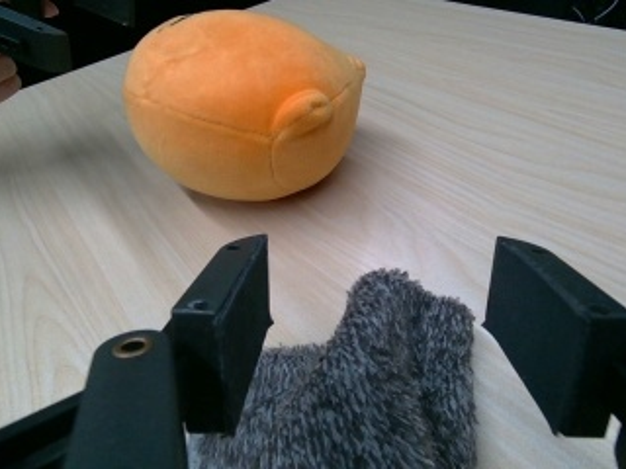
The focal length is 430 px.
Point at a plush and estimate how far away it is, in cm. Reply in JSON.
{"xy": [237, 102], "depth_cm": 21.5}
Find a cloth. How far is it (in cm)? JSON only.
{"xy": [394, 372], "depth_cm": 12.7}
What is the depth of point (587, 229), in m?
0.23
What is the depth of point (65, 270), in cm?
25.8
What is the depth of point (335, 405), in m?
0.11
